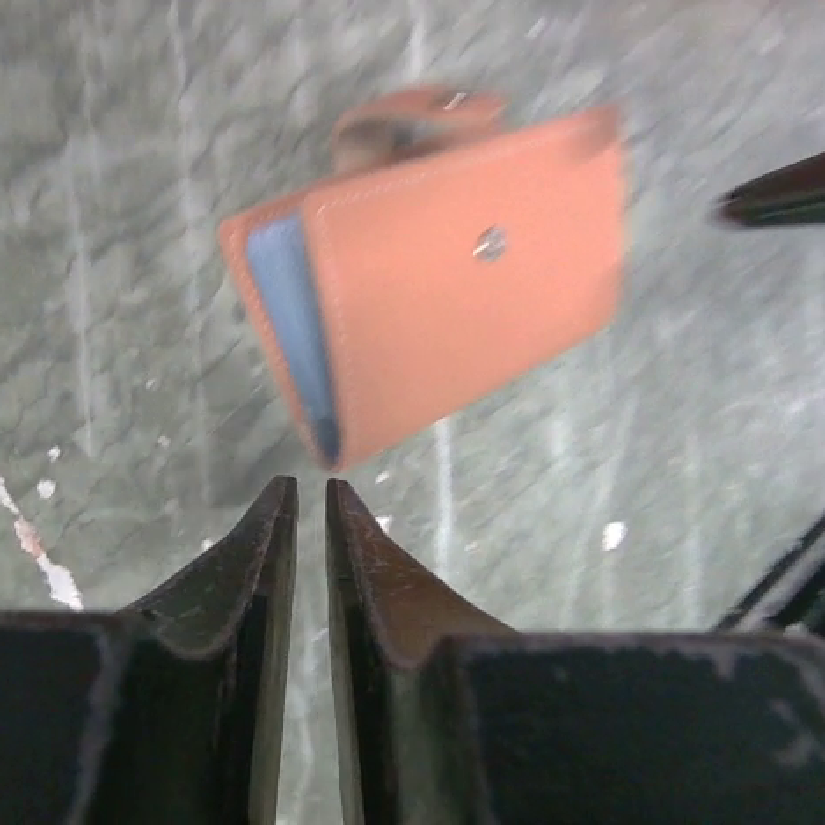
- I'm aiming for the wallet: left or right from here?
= right
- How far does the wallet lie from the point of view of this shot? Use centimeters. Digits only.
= 16.6
